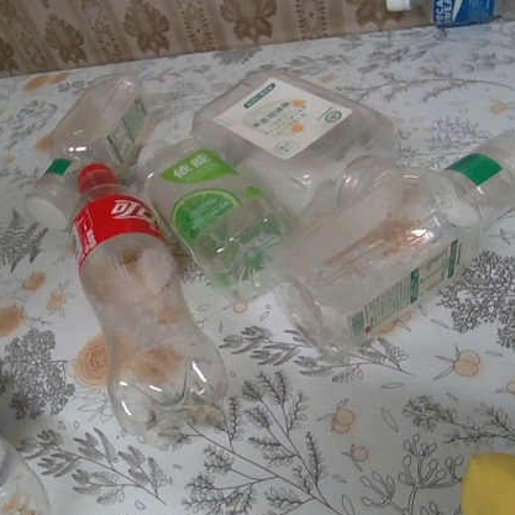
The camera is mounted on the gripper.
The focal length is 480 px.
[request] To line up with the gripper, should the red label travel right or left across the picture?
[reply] right
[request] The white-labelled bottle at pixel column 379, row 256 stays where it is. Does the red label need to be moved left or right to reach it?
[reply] right
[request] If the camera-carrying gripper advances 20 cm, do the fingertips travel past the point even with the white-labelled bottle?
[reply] Yes
